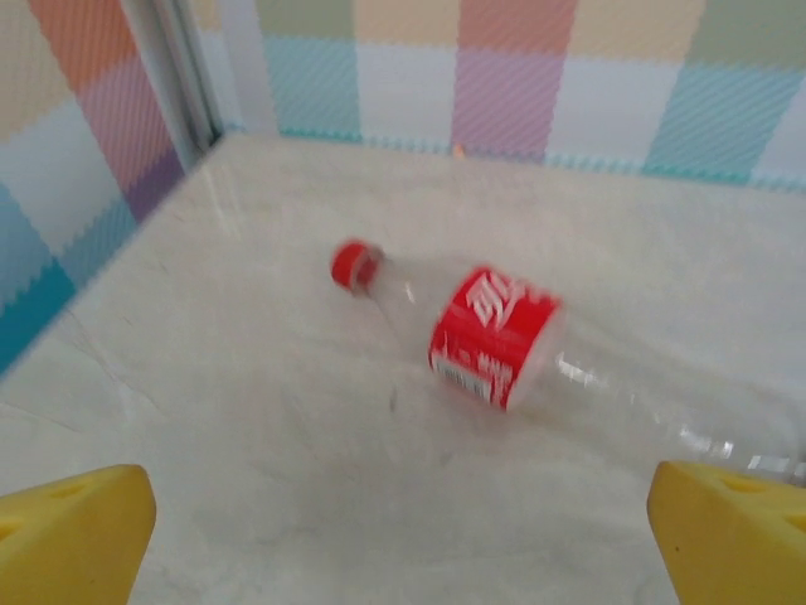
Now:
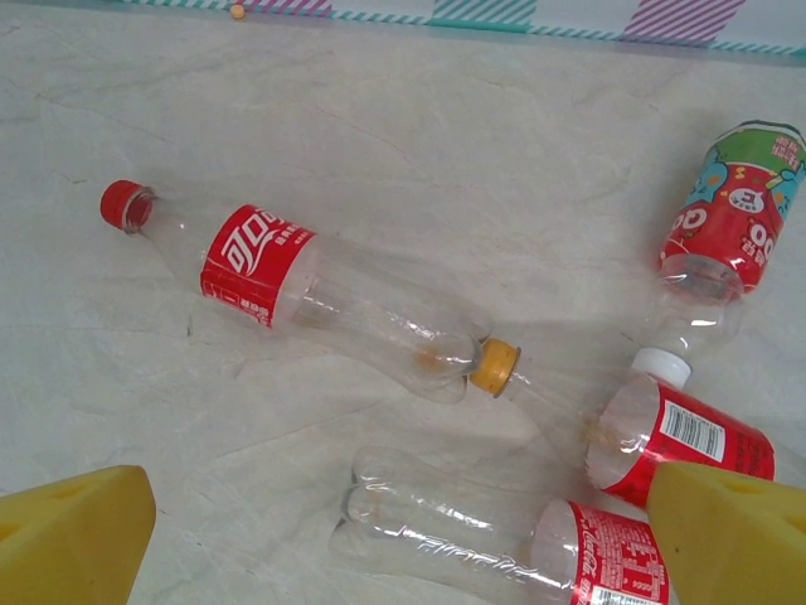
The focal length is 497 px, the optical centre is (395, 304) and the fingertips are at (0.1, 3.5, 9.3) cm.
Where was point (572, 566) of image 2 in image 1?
out of view
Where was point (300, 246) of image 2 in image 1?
[556, 303]
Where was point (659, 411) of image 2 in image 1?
out of view
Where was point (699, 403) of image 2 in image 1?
out of view
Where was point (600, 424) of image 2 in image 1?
out of view
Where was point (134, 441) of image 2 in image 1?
[309, 521]
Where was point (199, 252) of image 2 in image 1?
[433, 308]
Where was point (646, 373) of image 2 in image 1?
out of view
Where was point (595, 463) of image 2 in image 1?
out of view
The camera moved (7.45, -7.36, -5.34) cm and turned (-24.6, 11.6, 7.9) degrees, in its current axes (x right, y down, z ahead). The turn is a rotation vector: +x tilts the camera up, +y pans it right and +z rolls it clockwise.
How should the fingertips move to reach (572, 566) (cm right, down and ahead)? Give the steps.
In image 1: out of view, so can't triangulate
Depth ≈ 23.2 cm
Right of the camera ≈ 8.4 cm
Down from the camera ≈ 12.4 cm
From the fingertips = (right, down, depth) − fingertips = (8.4, 12.4, 23.2) − (0.1, 3.5, 9.3) = (8.3, 8.9, 13.9) cm
Between the fingers? no
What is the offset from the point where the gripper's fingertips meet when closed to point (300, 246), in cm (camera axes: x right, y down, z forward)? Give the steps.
In image 1: (556, 303)
Lens distortion: small
Corrected for the turn = (556, 303) rotated by (24.6, -11.6, -7.9) degrees = (443, 63)
Disparity in y = 63 − 246 = -183 px
Pixels from centre = 63 − 304 = -241 px
Depth = (focal length × move down − pixels from centre × move ahead) ÷ disparity = (497 × (-7.36) − (-241) × (-5.34)) ÷ (-183) = (-3657.92 − 1286.94) ÷ (-183) = -4944.86 ÷ (-183) = 27.0 cm
Right of the camera = (x − centre x) × depth ÷ focal length = (300 − 395) × 27.0 ÷ 497 = -5.2 cm
Down from the camera = (y − centre y) × depth ÷ focal length = (246 − 304) × 27.0 ÷ 497 = -3.2 cm
From the fingertips = (right, down, depth) − fingertips = (-5.2, -3.2, 27.0) − (0.1, 3.5, 9.3) = (-5.3, -6.7, 17.7) cm
Between the fingers? no
